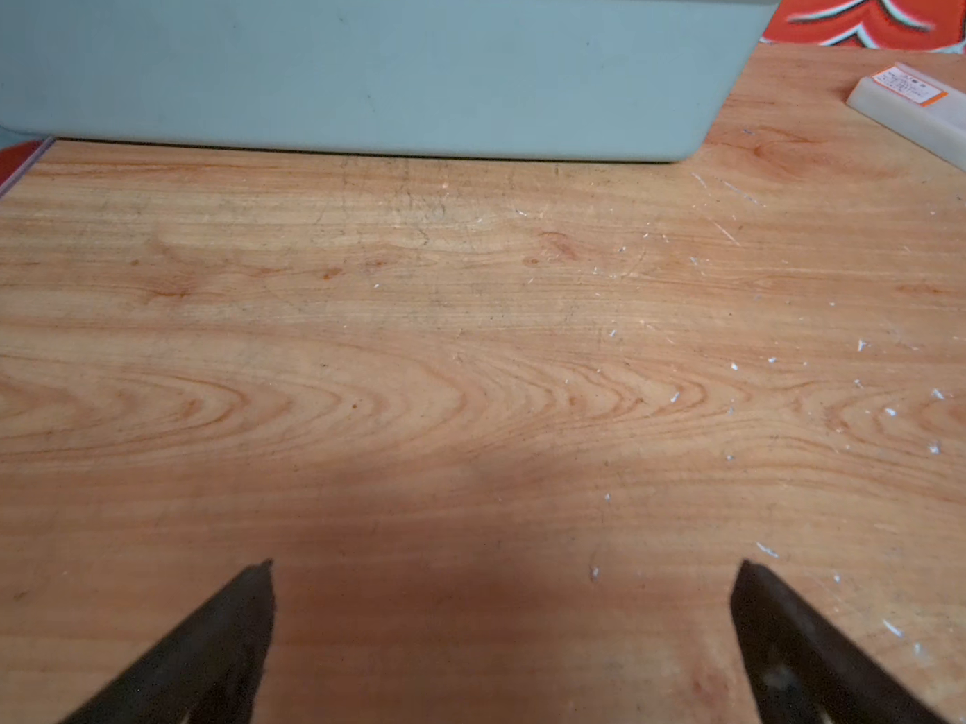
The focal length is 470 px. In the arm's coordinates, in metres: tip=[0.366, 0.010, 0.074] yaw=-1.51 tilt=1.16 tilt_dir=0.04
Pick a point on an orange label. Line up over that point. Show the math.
Orange label: pixel (908, 87)
Spot straight below the gripper: (489, 633)
Gap right in the picture ≈ 0.286 m
Gap up in the picture ≈ 0.297 m
Picture right, in the arm's axes = (cos(yaw), sin(yaw)) = (cos(-1.51), sin(-1.51)) = (0.061, -0.998)
Picture up, in the arm's axes = (-sin(yaw), cos(yaw)) = (0.998, 0.061)
Move = gap right · picture right + gap up · picture up = 0.286 · (0.061, -0.998) + 0.297 · (0.998, 0.061) = (0.314, -0.267) m
New position = tip + move = (0.366, 0.010) + (0.314, -0.267) = (0.680, -0.257) m
Distance to move = √(0.314² + (-0.267)²) = 0.412 m
Lined up already (within 0.02 m)? 0.412 ≥ 0.02, so no
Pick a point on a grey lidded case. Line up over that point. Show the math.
Grey lidded case: pixel (329, 64)
Spot straight below the gripper: (489, 633)
Gap right in the picture ≈ -0.077 m
Gap up in the picture ≈ 0.201 m
Picture right, in the arm's axes = (cos(yaw), sin(yaw)) = (cos(-1.51), sin(-1.51)) = (0.061, -0.998)
Picture up, in the arm's axes = (-sin(yaw), cos(yaw)) = (0.998, 0.061)
Move = gap right · picture right + gap up · picture up = -0.077 · (0.061, -0.998) + 0.201 · (0.998, 0.061) = (0.196, 0.089) m
New position = tip + move = (0.366, 0.010) + (0.196, 0.089) = (0.562, 0.099) m
Distance to move = √(0.196² + 0.089²) = 0.215 m
Lined up already (within 0.02 m)? 0.215 ≥ 0.02, so no
